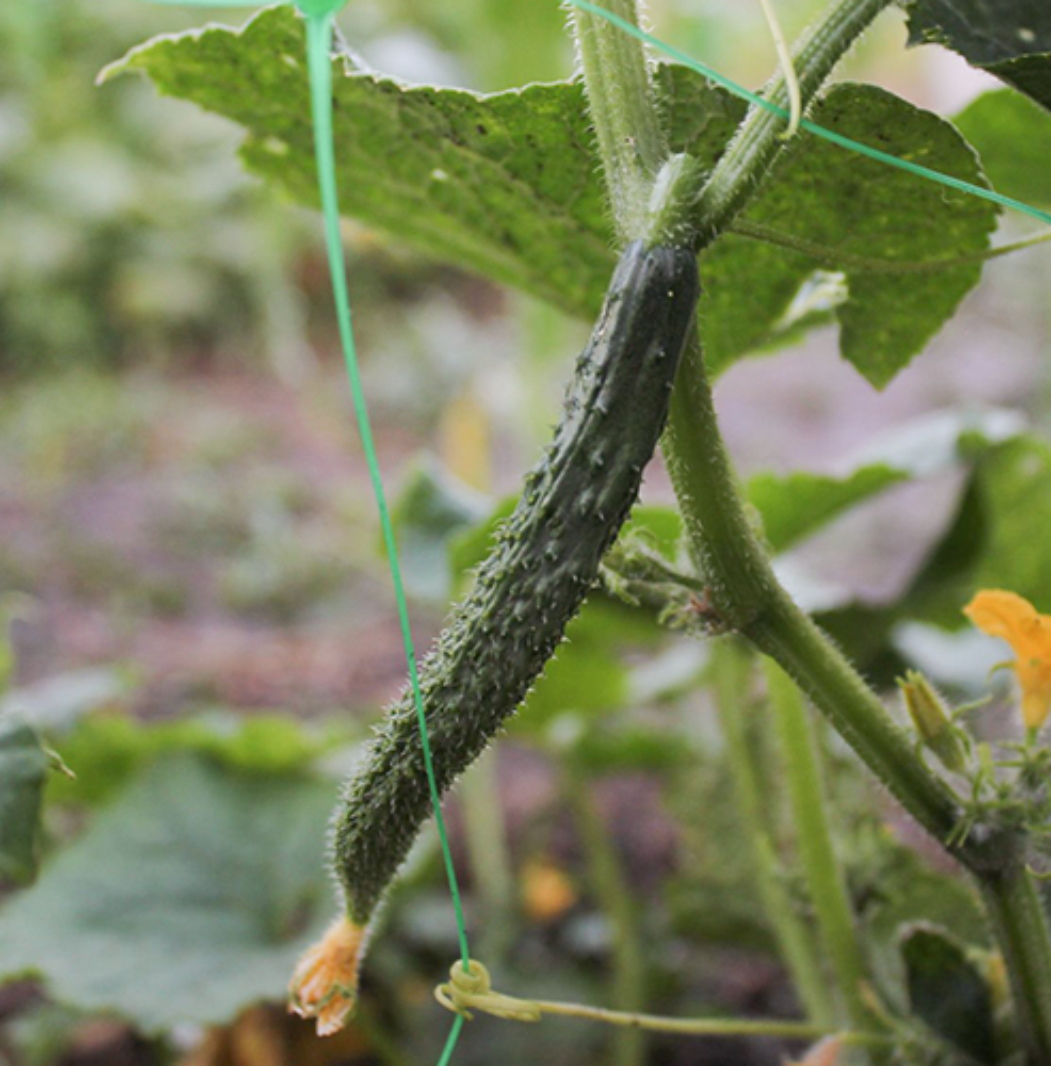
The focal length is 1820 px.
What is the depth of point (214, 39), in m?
0.333
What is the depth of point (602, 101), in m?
0.276
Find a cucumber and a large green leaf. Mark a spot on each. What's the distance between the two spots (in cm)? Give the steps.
Cucumber: pixel (525, 568), depth ≈ 26.5 cm
Large green leaf: pixel (553, 188), depth ≈ 34.1 cm
Offset in the image plane ≈ 7.0 cm
Depth offset = 34.1 - 26.5 = 7.6 cm
Straight-line distance = √(offset in the image plane² + depth offset²) = √(7.0² + 7.6²) = 10.3 cm
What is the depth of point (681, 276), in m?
0.261
